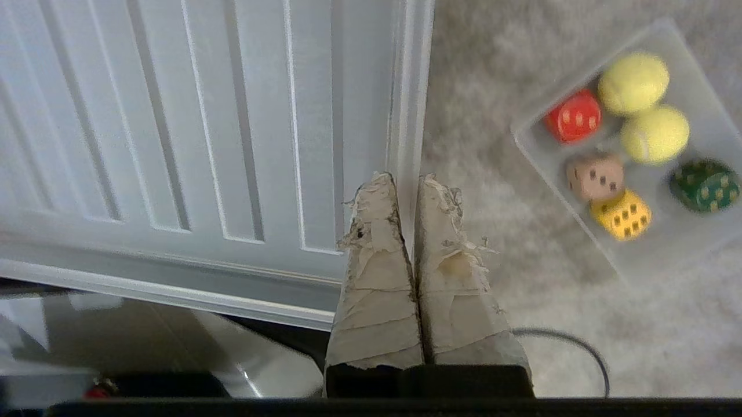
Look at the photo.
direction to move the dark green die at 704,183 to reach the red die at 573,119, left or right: left
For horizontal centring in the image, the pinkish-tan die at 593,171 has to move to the left.
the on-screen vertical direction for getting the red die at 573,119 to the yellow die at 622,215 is down
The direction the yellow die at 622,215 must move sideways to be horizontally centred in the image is left.
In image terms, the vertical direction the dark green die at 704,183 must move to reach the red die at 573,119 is up.
